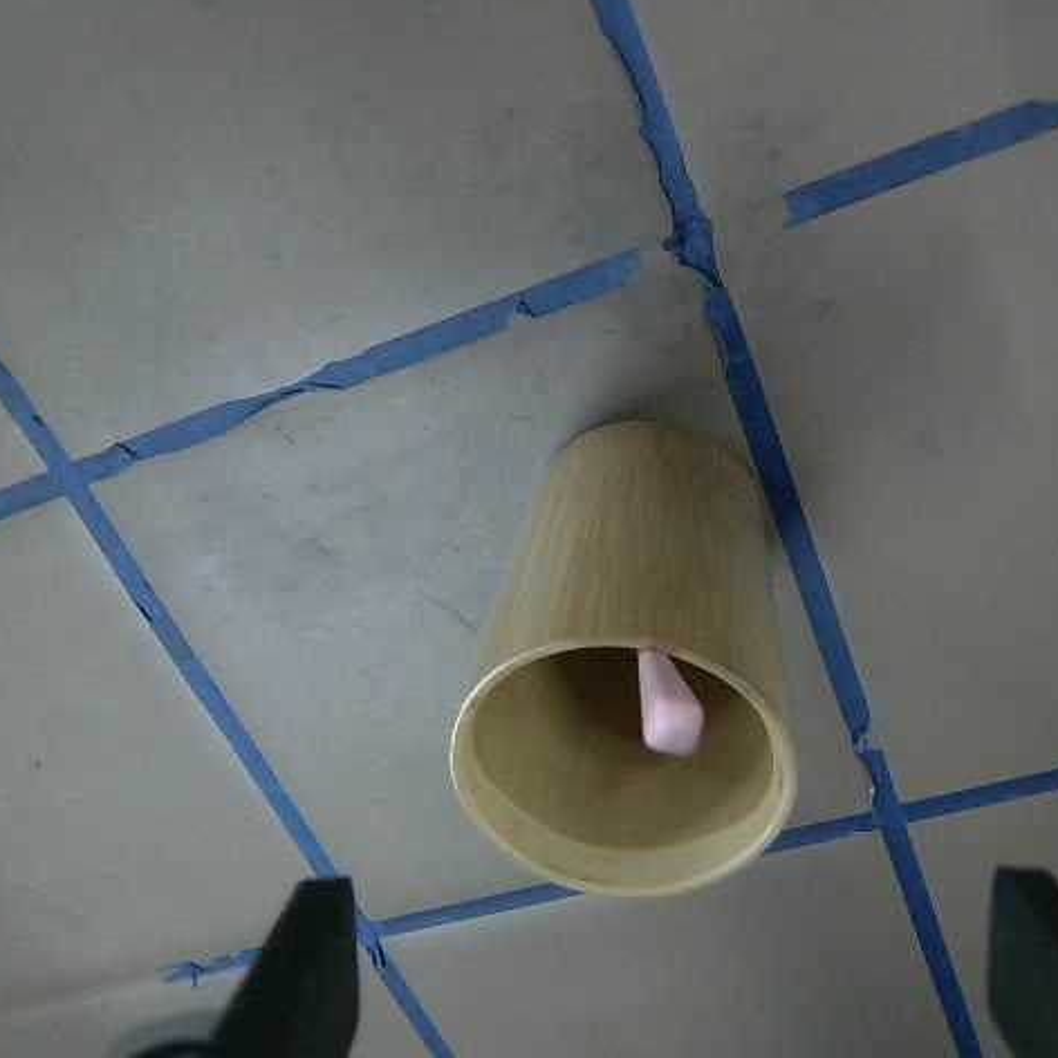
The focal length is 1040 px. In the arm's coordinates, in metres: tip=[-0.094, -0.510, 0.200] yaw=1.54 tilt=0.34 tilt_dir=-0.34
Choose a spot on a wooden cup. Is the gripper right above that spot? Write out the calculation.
Wooden cup: pixel (628, 574)
Where the gripper would land: (683, 606)
Gap right in the picture: about -0.014 m
Gap up in the picture: about 0.003 m
Picture right, in the arm's axes = (cos(yaw), sin(yaw)) = (cos(1.54), sin(1.54)) = (0.031, 1.000)
Picture up, in the arm's axes = (-sin(yaw), cos(yaw)) = (-1.000, 0.031)
Move = gap right * picture right + gap up * picture up = -0.014 * (0.031, 1.000) + 0.003 * (-1.000, 0.031) = (-0.003, -0.014) m
New position = tip + move = (-0.094, -0.510) + (-0.003, -0.014) = (-0.097, -0.524) m
Length of the move = sqrt((-0.003)^2 + (-0.014)^2) = 0.014 m
Lined up (within 0.02 m)? 0.014 < 0.02, so yes
